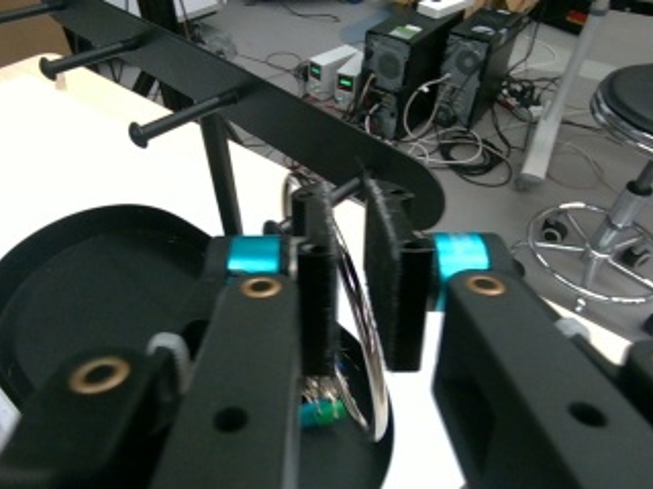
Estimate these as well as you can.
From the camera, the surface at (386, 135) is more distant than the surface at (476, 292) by 1.5 m.
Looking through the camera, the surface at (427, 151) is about 1.6 m away.
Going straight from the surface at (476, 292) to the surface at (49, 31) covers 2.1 m.
